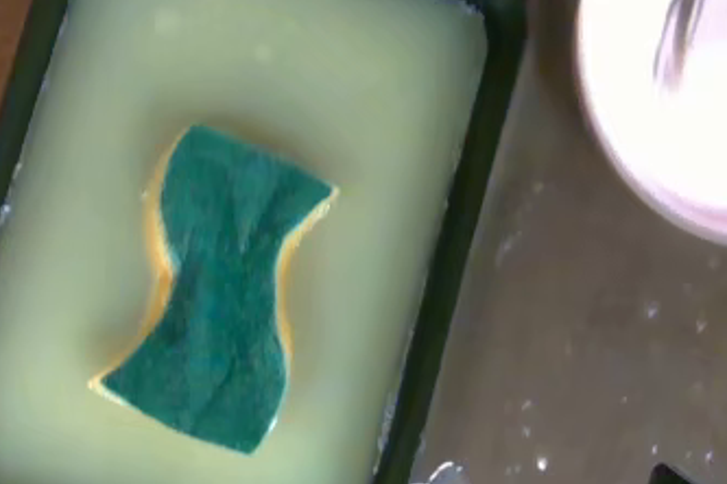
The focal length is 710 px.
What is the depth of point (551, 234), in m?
0.335
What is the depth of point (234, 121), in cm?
31.3
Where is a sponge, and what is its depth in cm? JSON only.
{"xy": [199, 378], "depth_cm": 29.1}
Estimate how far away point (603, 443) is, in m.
0.334
